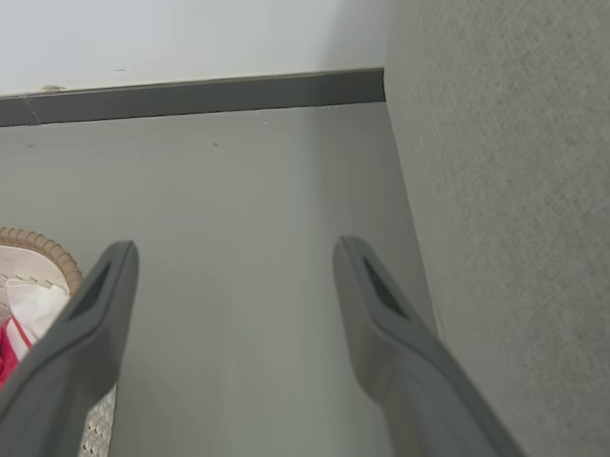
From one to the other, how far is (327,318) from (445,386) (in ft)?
1.231

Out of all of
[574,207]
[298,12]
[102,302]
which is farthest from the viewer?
[298,12]

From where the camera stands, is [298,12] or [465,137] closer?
[465,137]

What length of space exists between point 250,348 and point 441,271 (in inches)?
7.82

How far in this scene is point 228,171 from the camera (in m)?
0.533

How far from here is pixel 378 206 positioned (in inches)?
20.20

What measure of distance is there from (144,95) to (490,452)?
0.546m

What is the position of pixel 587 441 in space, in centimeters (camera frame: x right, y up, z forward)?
(8.7, -6.7, 16.9)

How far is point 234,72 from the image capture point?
53.1cm

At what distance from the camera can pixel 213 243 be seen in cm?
48.3

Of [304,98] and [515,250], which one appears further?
[304,98]

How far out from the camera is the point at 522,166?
20.5 centimetres

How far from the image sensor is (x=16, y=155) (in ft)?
1.765

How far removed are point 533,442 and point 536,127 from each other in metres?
0.116

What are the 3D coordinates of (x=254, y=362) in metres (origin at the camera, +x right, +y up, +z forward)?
(-0.043, -0.115, 0.422)

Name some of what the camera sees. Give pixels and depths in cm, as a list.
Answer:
- dark skirting [169,94]: 54.5 cm

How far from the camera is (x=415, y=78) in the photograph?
0.329 meters

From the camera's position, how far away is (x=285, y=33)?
496 mm
